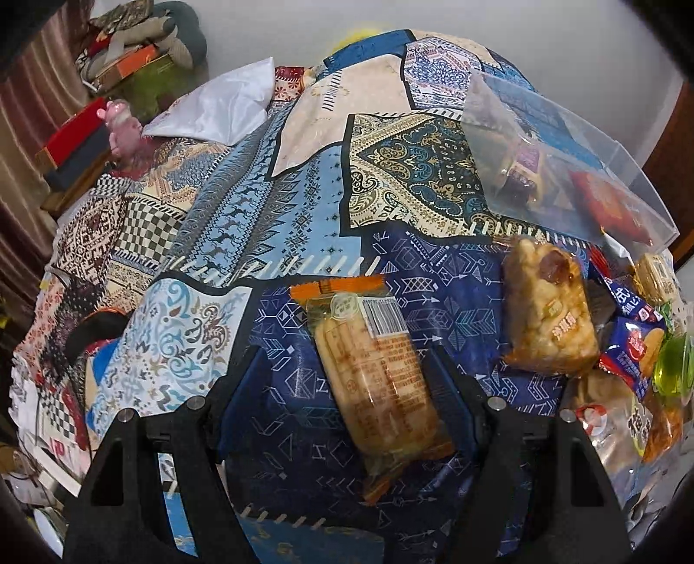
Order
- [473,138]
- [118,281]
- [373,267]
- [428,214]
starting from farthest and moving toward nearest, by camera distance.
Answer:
[118,281], [473,138], [428,214], [373,267]

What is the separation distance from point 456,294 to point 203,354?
0.495 feet

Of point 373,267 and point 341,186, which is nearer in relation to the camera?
point 373,267

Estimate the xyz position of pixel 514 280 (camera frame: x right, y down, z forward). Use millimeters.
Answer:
(92, 0, 127)

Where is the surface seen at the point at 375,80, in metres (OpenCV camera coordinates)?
(0.041, -0.293, 0.310)

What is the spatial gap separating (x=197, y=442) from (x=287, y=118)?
1.156ft

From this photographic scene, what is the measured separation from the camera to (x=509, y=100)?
0.21m

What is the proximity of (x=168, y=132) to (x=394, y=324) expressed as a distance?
2.520 ft

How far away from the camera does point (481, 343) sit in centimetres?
12.4

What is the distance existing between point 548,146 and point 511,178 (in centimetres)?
3.7

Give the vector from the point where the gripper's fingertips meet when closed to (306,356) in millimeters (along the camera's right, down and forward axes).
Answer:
(-21, 4, 2)

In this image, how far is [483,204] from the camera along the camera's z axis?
182mm

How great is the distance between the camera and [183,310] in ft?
0.49

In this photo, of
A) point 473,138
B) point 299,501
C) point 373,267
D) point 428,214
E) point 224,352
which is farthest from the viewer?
point 473,138

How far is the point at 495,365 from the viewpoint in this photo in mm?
117

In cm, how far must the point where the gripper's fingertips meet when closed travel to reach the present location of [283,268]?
6.6

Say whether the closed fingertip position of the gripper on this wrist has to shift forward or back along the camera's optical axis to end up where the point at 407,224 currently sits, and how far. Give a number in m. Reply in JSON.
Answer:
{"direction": "forward", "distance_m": 0.031}

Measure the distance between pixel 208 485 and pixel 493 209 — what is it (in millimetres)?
218

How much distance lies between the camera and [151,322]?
0.446 ft

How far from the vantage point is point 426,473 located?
10.0 cm

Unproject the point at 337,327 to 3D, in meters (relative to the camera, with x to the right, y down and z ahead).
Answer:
(-0.004, 0.021, 0.116)

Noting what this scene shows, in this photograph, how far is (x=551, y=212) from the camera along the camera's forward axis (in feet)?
0.52

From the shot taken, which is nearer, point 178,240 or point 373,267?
point 373,267

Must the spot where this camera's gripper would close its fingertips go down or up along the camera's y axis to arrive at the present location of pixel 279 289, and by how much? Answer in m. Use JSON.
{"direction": "up", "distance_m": 0.029}

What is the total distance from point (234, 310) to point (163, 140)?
0.70 m

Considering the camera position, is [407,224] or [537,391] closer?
[537,391]

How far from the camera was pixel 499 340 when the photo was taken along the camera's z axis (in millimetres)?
124
